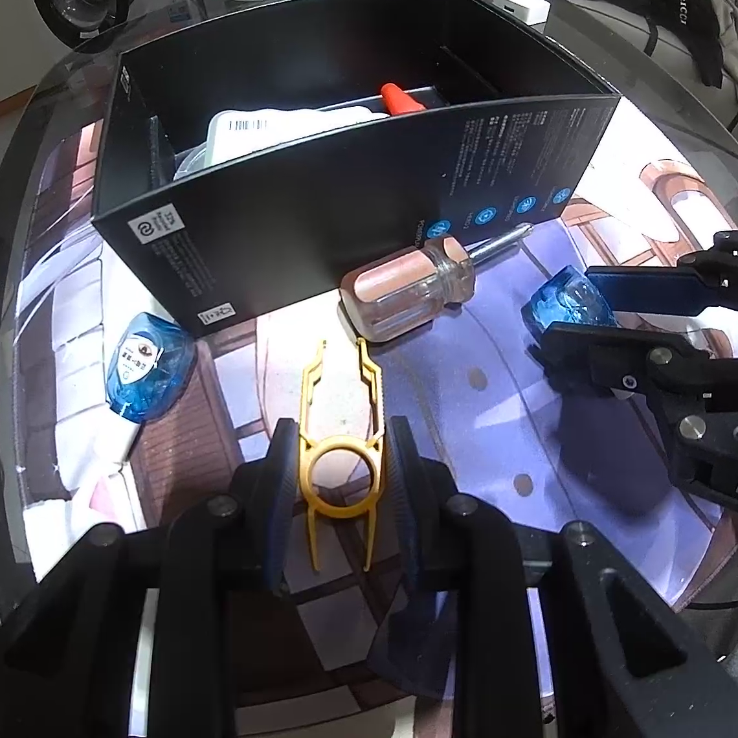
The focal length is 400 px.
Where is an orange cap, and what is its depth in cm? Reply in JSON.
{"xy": [401, 98], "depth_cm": 17.5}
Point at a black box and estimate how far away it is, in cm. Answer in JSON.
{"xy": [346, 188], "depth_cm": 10.1}
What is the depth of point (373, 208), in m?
0.112
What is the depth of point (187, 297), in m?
0.119
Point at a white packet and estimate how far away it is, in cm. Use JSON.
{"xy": [281, 123], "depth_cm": 13.9}
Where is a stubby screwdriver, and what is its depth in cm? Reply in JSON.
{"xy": [411, 292], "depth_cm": 12.6}
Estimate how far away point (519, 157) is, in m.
0.114
